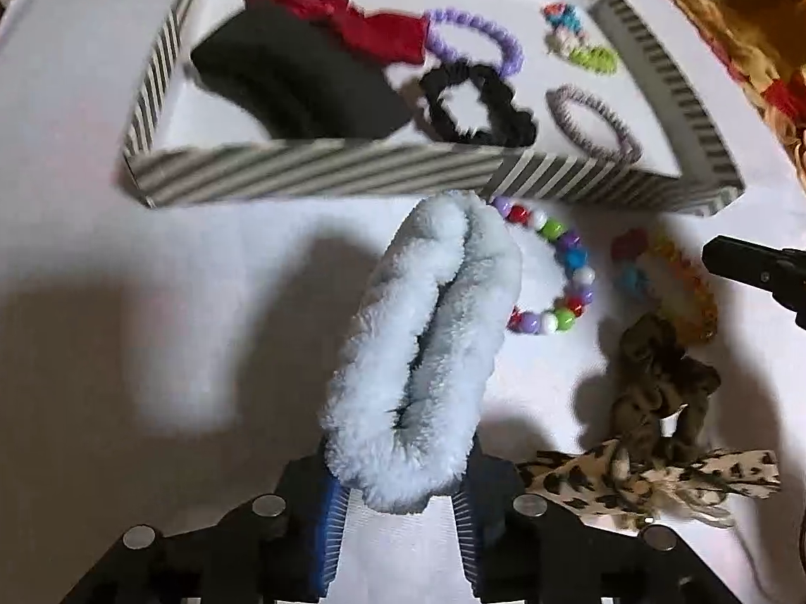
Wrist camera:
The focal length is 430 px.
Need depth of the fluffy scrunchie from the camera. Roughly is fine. About 4 inches
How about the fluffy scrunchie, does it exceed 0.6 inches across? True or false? True
